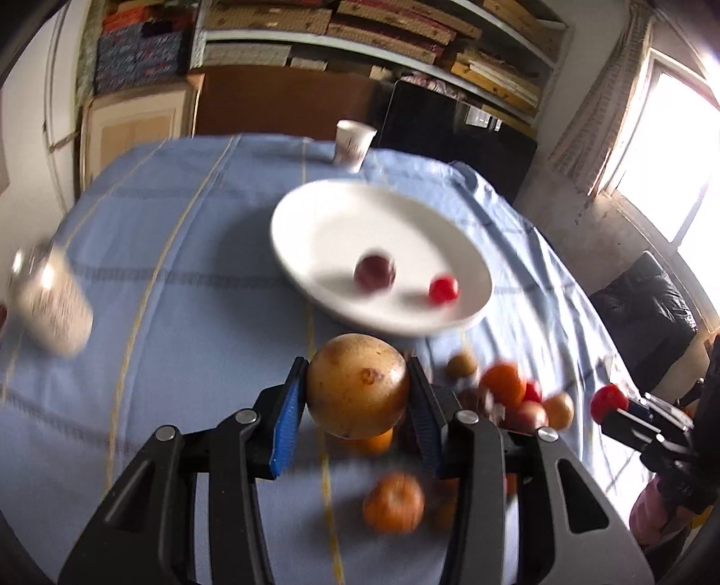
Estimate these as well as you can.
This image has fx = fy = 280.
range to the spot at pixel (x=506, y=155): 1.28m
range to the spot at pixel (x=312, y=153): 0.51m
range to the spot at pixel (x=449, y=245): 0.36m
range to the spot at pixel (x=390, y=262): 0.25m
